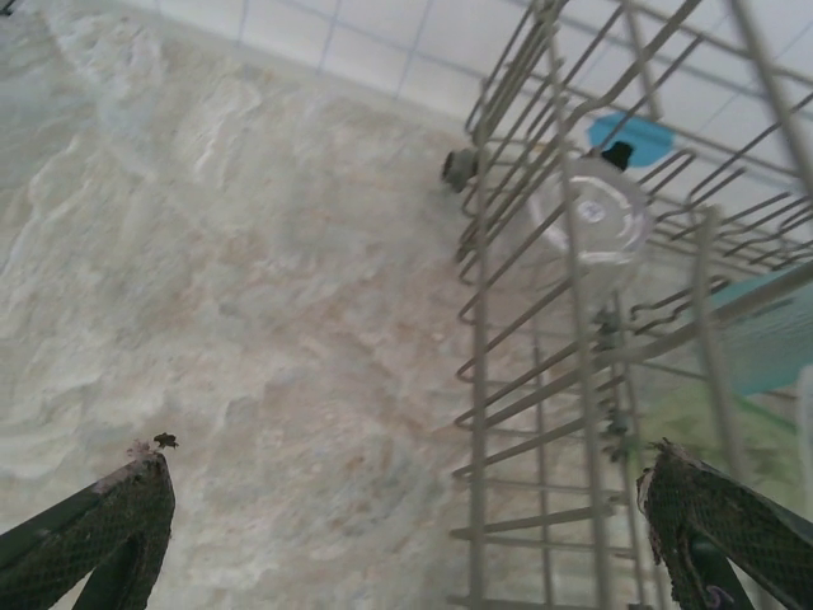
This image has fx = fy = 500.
(1) Determine how far the end effector tips are from the dish rack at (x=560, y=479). In metres, please. Round it.
Solution: 0.26 m
